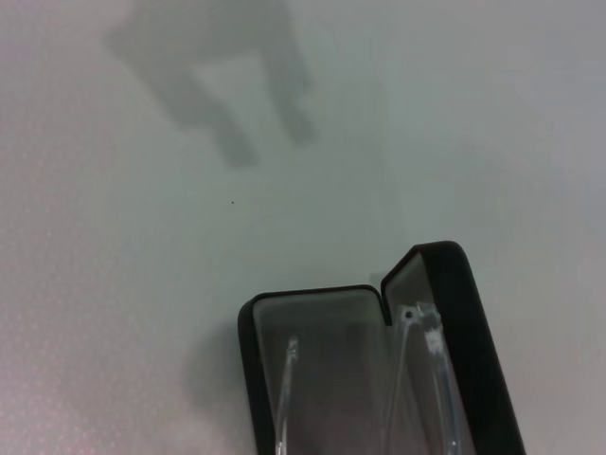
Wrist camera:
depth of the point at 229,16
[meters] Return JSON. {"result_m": 0.29}
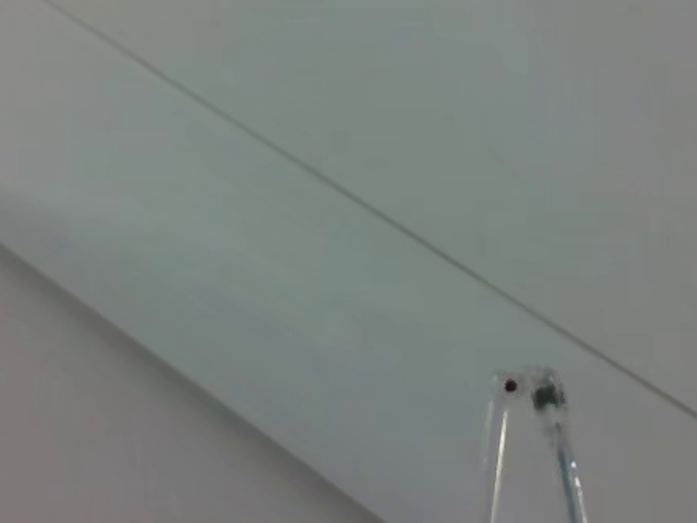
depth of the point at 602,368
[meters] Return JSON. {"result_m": 0.57}
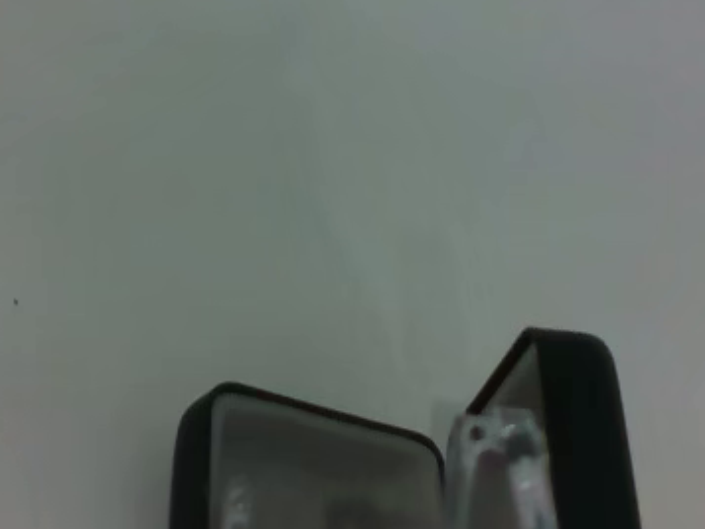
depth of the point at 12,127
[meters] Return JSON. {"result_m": 0.28}
